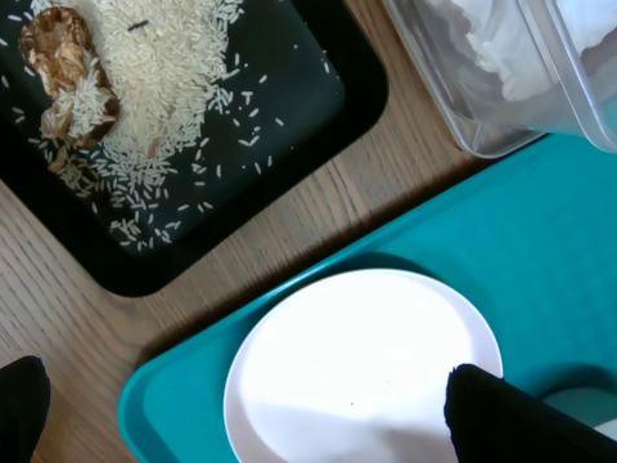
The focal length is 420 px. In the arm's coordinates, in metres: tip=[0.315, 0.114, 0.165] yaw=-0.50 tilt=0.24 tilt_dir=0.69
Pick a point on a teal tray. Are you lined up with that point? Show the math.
Teal tray: pixel (535, 237)
Spot straight below the gripper: (225, 229)
Error right in the image ≈ 0.206 m
Error up in the image ≈ -0.010 m
Image right, in the arm's axes = (cos(yaw), sin(yaw)) = (cos(-0.50), sin(-0.50)) = (0.878, -0.479)
Image up, in the arm's axes = (-sin(yaw), cos(yaw)) = (0.479, 0.878)
Move = error right · image right + error up · image up = 0.206 · (0.878, -0.479) + (-0.010) · (0.479, 0.878) = (0.176, -0.107) m
New position = tip + move = (0.315, 0.114) + (0.176, -0.107) = (0.491, 0.007) m
Distance to move = √(0.176² + (-0.107)²) = 0.206 m
Lined up (within 0.02 m)? 0.206 ≥ 0.02, so no
